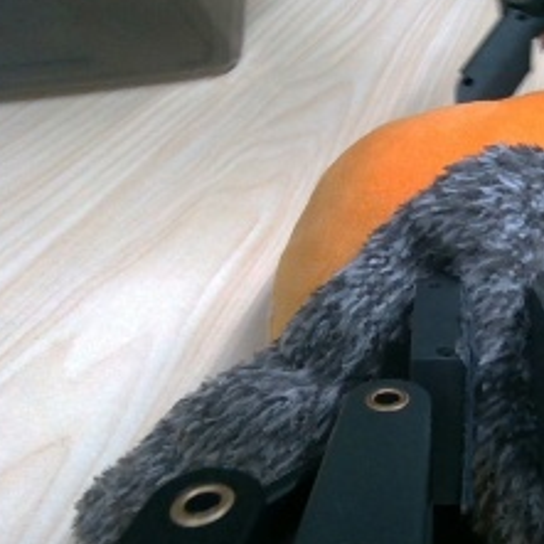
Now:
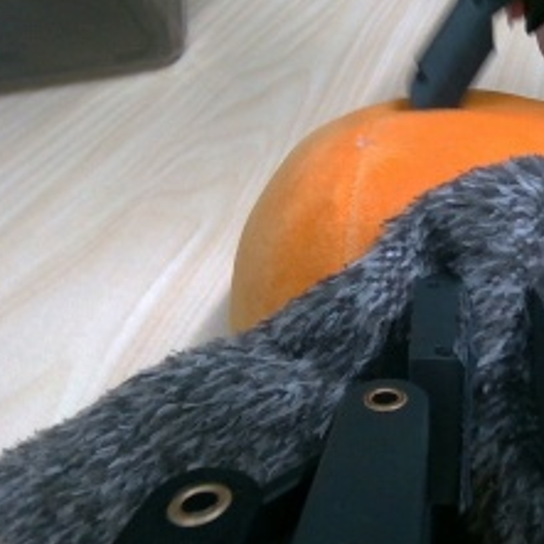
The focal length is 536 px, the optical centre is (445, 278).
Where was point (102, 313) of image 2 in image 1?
[177, 293]
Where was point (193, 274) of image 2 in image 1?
[254, 262]
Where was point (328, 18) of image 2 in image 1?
[368, 34]
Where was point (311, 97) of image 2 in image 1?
[354, 107]
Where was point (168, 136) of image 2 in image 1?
[228, 137]
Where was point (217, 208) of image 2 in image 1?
[274, 204]
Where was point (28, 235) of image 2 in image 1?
[110, 220]
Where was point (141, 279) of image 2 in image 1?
[209, 264]
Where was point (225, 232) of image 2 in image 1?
[281, 226]
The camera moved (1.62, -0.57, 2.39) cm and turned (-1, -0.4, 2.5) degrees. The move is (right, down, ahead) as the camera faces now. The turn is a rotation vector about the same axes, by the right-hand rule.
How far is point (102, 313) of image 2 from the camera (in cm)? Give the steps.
Same point in image 1: (177, 293)
Lens distortion: small
Without the rotation = (177, 293) rotated by (1, 0.4, -2.5) degrees = (182, 295)
Parallax in x = 182 - 102 = 80 px
Pixels from centre = 182 - 445 = -263 px
Depth = (focal length · move right - pixels from centre · move ahead) / parallax = (536 · 1.62 - (-263) · 2.39) / 80 = (868.32 - (-628.57)) / 80 = 1496.89 / 80 = 18.7 cm
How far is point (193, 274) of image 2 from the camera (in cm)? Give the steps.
Same point in image 1: (254, 262)
Lens distortion: small
Without the rotation = (254, 262) rotated by (1, 0.4, -2.5) degrees = (257, 261)
Parallax in x = 257 - 193 = 64 px
Pixels from centre = 257 - 445 = -188 px
Depth = (focal length · move right - pixels from centre · move ahead) / parallax = (536 · 1.62 - (-188) · 2.39) / 64 = (868.32 - (-449.32)) / 64 = 1317.64 / 64 = 20.6 cm
